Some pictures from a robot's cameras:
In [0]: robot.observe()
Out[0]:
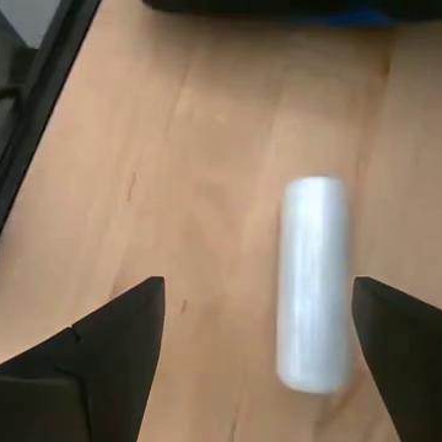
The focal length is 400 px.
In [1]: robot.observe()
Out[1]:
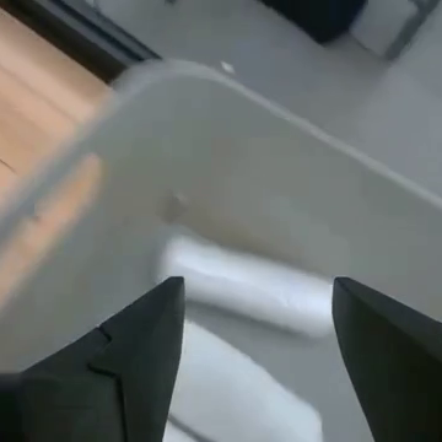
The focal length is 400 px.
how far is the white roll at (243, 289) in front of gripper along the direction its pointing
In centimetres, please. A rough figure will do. 6 cm.
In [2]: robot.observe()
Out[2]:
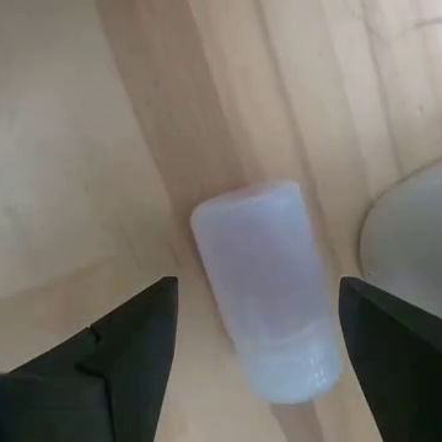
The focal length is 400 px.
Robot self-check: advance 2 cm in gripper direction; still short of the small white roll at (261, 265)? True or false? False.
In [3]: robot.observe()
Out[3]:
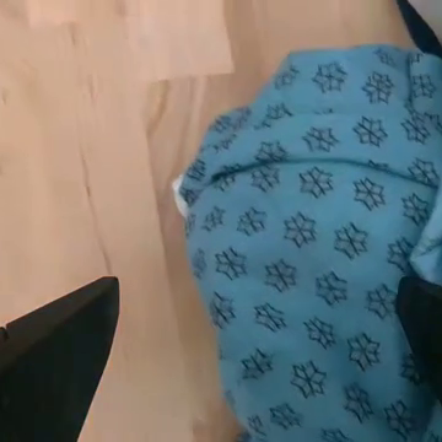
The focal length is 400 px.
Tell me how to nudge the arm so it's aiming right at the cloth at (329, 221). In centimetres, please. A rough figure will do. Right 2 cm, then up 2 cm.
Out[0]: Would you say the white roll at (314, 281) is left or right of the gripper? Right.
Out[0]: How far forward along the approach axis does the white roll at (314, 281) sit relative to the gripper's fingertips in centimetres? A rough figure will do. 3 cm.
